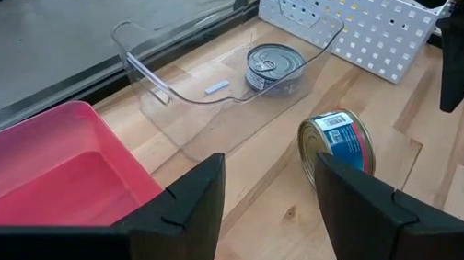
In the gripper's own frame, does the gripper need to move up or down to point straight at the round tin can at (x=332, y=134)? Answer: down
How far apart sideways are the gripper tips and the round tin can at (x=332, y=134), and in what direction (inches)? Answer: 2.8 inches right
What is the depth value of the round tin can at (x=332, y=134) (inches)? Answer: 11.0 inches
